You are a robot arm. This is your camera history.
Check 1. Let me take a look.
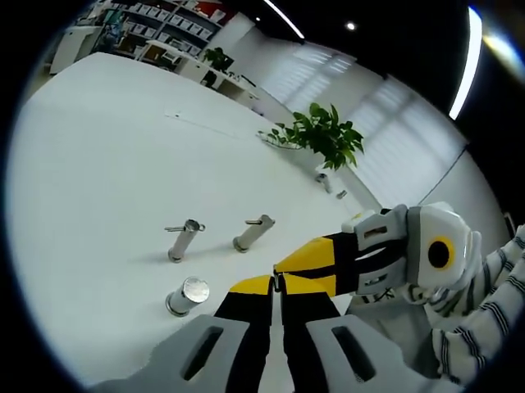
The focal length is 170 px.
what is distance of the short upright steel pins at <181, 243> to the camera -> 143 mm
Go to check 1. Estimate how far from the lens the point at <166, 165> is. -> 239 mm
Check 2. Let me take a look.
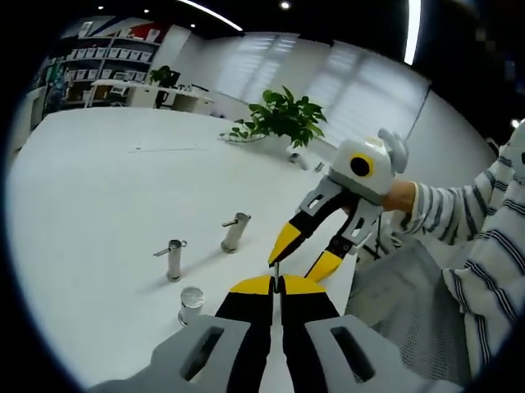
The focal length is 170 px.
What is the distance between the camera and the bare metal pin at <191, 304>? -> 104 mm
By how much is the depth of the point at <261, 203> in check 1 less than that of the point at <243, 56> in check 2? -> 2397 mm
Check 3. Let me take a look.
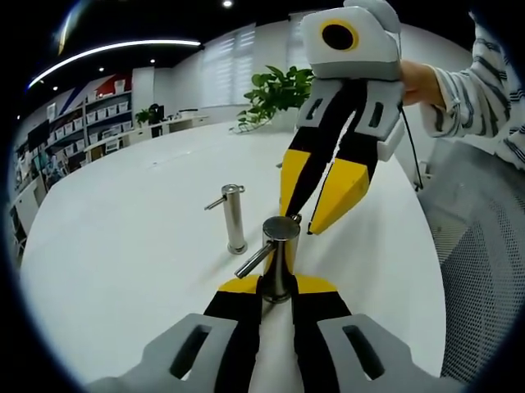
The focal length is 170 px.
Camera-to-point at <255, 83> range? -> 766 mm
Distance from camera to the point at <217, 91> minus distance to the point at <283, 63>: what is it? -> 878 mm
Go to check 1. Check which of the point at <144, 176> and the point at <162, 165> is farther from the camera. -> the point at <162, 165>
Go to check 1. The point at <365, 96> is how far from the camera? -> 2171 mm
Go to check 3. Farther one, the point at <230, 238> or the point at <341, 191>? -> the point at <230, 238>
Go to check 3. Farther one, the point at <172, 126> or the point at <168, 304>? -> the point at <172, 126>
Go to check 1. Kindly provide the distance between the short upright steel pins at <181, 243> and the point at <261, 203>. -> 233 mm
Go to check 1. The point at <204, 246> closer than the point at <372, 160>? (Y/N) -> Y
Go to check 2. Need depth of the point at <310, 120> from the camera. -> 761 mm
